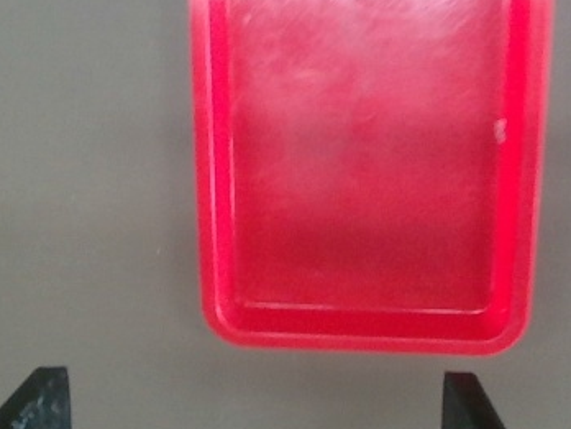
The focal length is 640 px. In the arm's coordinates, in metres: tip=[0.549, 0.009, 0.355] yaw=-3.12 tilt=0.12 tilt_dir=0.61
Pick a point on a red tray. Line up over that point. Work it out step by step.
Red tray: pixel (371, 59)
Where the gripper would land: (330, 146)
Error right in the picture ≈ 0.033 m
Error up in the picture ≈ 0.069 m
Picture right, in the arm's axes = (cos(yaw), sin(yaw)) = (cos(-3.12), sin(-3.12)) = (-1.000, -0.022)
Picture up, in the arm's axes = (-sin(yaw), cos(yaw)) = (0.022, -1.000)
Move = error right * picture right + error up * picture up = 0.033 * (-1.000, -0.022) + 0.069 * (0.022, -1.000) = (-0.031, -0.070) m
Target = tip + move = (0.549, 0.009) + (-0.031, -0.070) = (0.518, -0.061) m
Distance to move = sqrt((-0.031)^2 + (-0.070)^2) = 0.077 m
Lined up to begin with (within 0.02 m)? 0.077 >= 0.02, so no
